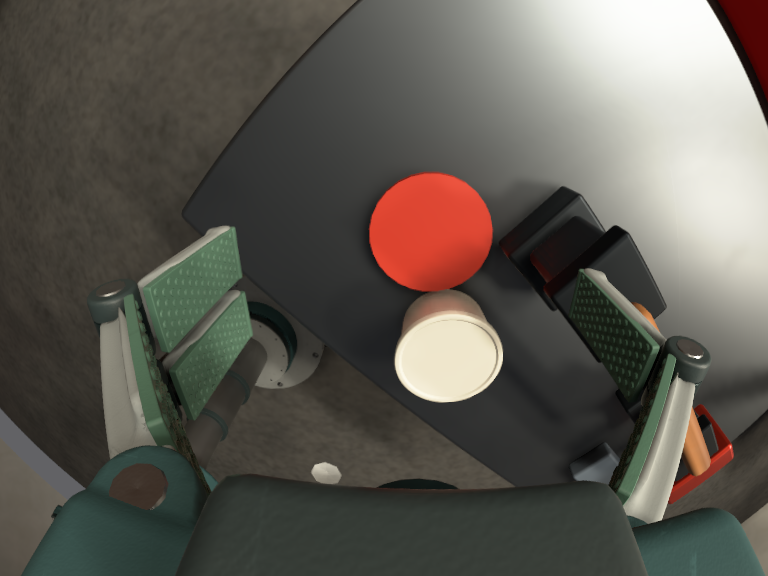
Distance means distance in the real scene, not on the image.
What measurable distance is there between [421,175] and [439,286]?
0.124 metres

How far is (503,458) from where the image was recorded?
21.76 inches

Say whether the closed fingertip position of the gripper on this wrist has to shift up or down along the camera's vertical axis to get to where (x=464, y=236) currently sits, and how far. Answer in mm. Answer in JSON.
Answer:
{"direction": "up", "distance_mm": 54}

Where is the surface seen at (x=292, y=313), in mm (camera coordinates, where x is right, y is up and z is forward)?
(-113, -31, 454)

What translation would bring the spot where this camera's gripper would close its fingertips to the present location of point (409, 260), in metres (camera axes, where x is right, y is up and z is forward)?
(0.015, 0.029, 0.225)

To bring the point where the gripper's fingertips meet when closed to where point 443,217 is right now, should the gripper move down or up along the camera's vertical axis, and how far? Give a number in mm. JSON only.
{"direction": "up", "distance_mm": 72}

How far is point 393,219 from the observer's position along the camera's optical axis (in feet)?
1.253

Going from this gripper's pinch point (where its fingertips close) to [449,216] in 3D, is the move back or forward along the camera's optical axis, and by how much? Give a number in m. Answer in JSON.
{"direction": "forward", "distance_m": 0.201}

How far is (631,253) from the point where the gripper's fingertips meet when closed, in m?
0.185

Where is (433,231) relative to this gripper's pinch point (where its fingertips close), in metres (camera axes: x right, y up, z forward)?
(0.040, 0.059, 0.209)

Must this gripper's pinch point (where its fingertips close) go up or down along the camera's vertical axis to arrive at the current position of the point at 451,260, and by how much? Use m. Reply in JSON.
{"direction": "up", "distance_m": 0.030}

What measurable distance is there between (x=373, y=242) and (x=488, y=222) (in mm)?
123

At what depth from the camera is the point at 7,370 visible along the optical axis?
76.78 inches

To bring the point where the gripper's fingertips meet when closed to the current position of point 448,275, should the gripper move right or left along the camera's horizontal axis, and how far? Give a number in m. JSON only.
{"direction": "right", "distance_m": 0.058}

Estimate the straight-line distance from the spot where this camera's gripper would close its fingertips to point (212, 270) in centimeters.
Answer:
8.9

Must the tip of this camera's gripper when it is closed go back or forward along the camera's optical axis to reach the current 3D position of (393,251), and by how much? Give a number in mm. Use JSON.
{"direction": "forward", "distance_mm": 221}

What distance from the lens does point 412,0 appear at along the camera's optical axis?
295mm

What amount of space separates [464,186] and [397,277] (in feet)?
0.399

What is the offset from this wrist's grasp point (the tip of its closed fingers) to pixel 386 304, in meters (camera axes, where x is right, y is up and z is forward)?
(-0.009, -0.019, 0.265)

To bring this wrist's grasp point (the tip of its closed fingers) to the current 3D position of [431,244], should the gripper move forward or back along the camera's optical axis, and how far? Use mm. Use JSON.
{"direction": "forward", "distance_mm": 216}
